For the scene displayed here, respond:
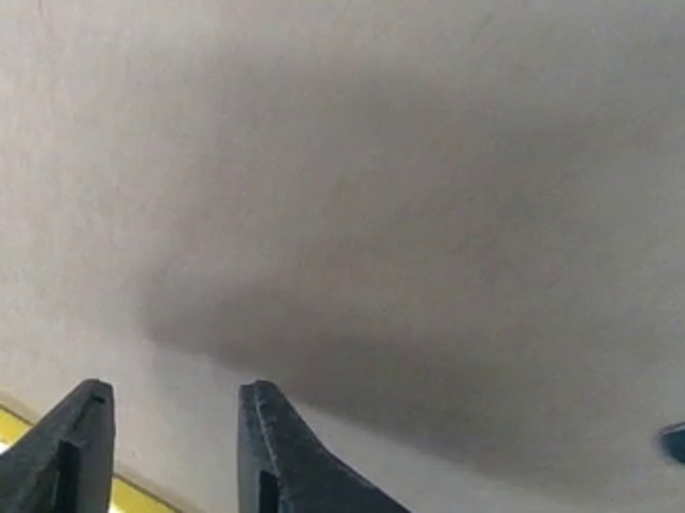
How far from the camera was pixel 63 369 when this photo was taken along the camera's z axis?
6.90 inches

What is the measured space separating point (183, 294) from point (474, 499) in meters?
0.062

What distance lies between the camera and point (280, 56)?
5.10 inches

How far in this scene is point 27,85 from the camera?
0.143 m

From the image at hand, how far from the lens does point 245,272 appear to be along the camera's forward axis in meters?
0.149

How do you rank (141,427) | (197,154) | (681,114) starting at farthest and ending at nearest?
(141,427)
(197,154)
(681,114)

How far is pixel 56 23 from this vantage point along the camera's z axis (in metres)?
0.136

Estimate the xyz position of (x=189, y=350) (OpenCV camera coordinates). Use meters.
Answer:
(-0.028, 0.017, 0.160)

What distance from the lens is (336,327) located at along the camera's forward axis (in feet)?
0.493

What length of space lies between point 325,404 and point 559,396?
39mm

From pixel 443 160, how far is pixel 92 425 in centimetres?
6.4

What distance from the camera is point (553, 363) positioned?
142 millimetres

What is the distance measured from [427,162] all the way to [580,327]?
0.034m

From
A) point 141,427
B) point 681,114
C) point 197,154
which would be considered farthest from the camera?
point 141,427

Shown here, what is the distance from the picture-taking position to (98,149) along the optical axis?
0.476 ft

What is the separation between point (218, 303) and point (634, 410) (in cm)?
6.8

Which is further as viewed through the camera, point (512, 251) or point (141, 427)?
point (141, 427)

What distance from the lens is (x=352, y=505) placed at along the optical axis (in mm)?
90

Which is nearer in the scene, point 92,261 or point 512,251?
point 512,251

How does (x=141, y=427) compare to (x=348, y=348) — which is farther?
(x=141, y=427)

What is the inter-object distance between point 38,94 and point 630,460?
0.111 metres

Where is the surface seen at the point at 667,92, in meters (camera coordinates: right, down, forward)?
(0.040, -0.020, 0.118)

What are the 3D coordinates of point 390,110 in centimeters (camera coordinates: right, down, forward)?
(0.6, -2.0, 13.0)
